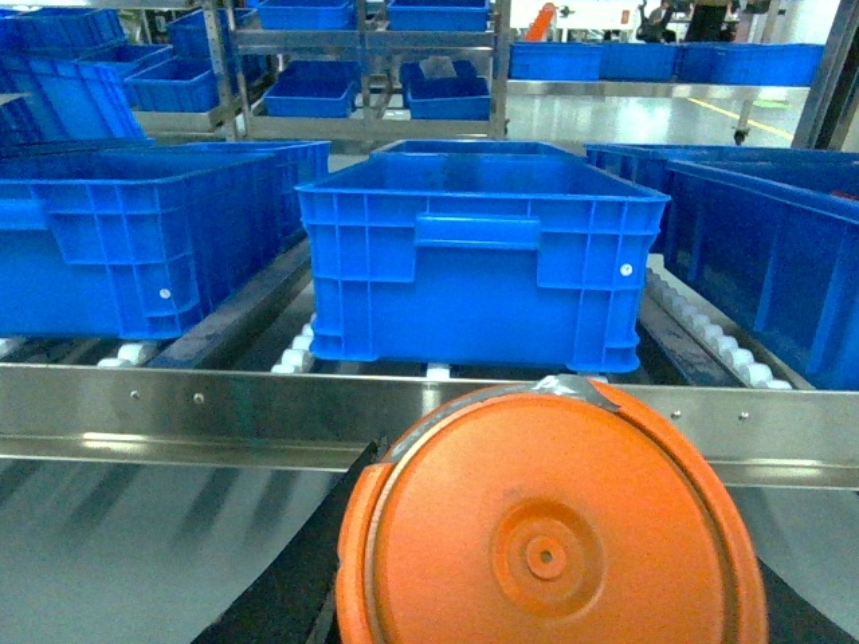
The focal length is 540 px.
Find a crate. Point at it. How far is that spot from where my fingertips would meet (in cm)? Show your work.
Where the fingertips would meet: pixel (487, 455), depth ≈ 10.1 cm
Crate: pixel (451, 258), depth ≈ 47.2 cm
Forward = object depth - fingertip depth = 47.2 - 10.1 = 37.1 cm
Right of the fingertips ≈ 0.2 cm
Down from the fingertips ≈ -8.8 cm
Total distance = √(forward² + right² + down²) = √(37.1² + 0.2² + (-8.8)²) = 38.1 cm
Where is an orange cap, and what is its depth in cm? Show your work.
Position in the image: (541, 513)
Edges: (348, 510), (736, 510)
Size in pixels = 736 - 348 = 388 px
True size ≈ 4.9 cm
Depth = focal length · true size / size in pixels = 540 · 4.9 / 388 = 6.8 cm
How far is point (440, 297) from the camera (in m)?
0.491
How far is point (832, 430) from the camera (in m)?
0.451
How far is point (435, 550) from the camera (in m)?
0.066
